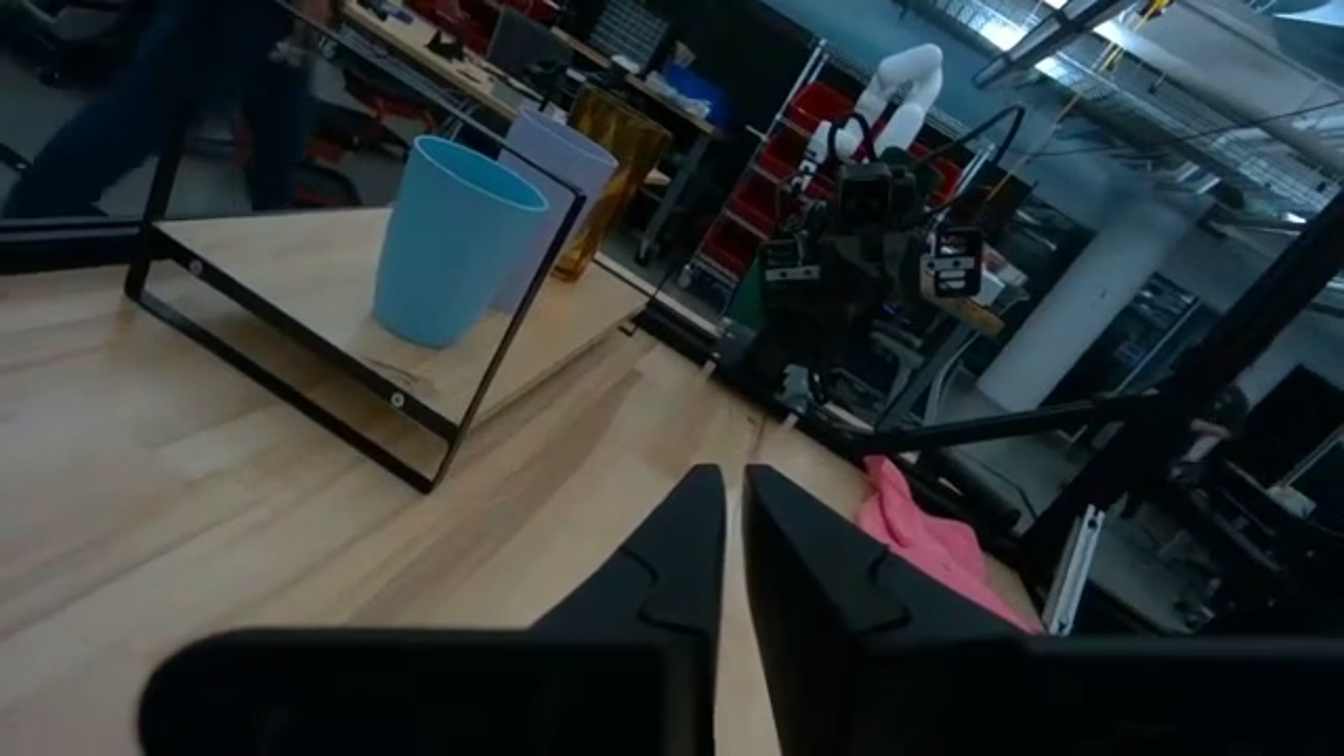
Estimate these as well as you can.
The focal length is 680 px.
Operator: How long is the blue cup at [469, 211] at its longest point? [centimetres] Round it. Format: JSON
Robot: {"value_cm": 12}
Operator: What width must the gripper clear to close on the blue cup at [469, 211]? [centimetres] Round it. Format: JSON
Robot: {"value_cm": 7}
